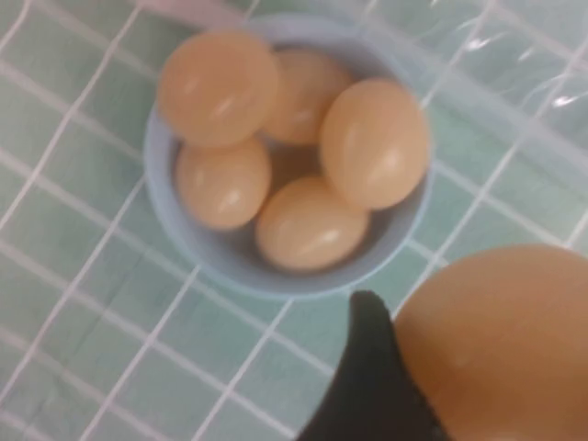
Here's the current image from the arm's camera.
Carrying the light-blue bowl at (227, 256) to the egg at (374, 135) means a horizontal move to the right in the frame.
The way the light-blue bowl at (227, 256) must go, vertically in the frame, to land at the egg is up.
